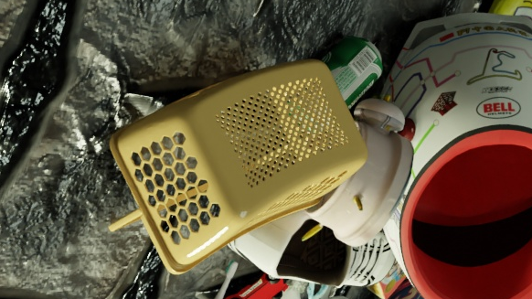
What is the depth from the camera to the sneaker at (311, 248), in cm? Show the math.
Edges: (231, 242), (395, 264)
True size parallel to the image plane ≈ 17.9 cm
Size in pixels = √((395 - 231)² + (264 - 242)²) = 165 px
Focal length ≈ 840 px
Distance from the camera = focal length × true size / size in pixels = 840 × 17.9 / 165 = 91.1 cm
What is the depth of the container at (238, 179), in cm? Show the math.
Edges: (110, 229), (349, 108)
True size parallel to the image plane ≈ 22.5 cm
Size in pixels = √((349 - 110)² + (229 - 108)²) = 268 px
Distance from the camera = focal length × true size / size in pixels = 840 × 22.5 / 268 = 70.5 cm
